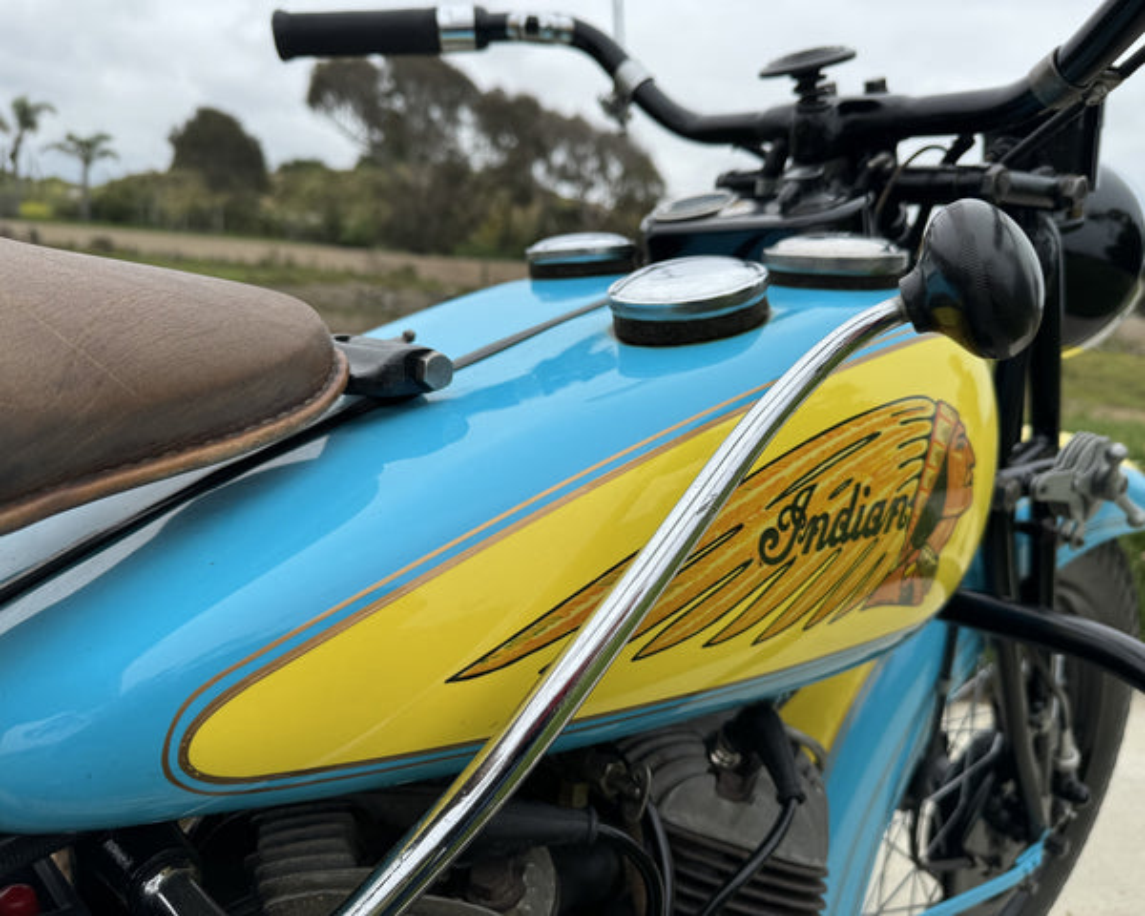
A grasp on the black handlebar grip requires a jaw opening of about 3 centimeters.
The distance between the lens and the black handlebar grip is 115 centimeters.
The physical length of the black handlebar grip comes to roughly 12 centimeters.
